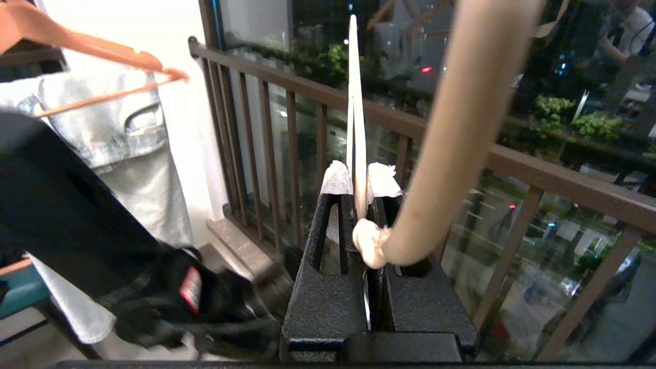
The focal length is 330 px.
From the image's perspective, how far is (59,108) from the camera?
709 millimetres

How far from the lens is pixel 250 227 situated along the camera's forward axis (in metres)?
1.62

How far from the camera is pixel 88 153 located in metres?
0.78

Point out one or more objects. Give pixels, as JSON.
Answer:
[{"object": "pale denim garment", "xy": [113, 128]}]

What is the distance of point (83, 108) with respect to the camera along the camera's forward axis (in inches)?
29.59
